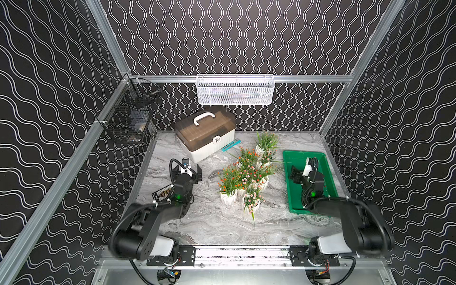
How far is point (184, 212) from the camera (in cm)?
68.5
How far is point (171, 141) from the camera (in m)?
1.18
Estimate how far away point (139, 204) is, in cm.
49.5
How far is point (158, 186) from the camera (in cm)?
96.5
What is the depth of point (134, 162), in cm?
102.3
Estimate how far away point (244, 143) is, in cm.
116.8
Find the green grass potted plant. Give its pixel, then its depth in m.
(267, 140), 1.020 m
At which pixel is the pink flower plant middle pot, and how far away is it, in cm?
(268, 156), 92.4 cm
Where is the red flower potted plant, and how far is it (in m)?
(248, 156), 0.915 m
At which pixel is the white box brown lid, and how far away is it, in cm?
(199, 135), 92.2 cm
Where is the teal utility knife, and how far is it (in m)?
(236, 142), 1.154 m
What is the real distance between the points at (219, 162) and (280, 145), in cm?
41.2
